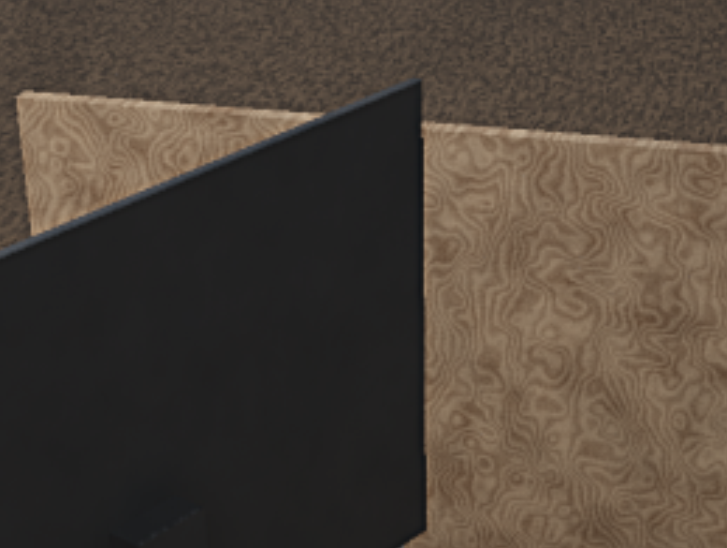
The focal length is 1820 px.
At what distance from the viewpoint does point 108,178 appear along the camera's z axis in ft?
5.901

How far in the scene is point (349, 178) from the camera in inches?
45.69

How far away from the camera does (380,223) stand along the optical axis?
3.931 feet

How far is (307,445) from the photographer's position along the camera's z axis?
119.4cm

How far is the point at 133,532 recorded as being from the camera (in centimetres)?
105.9

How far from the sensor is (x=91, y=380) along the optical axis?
1.019 meters
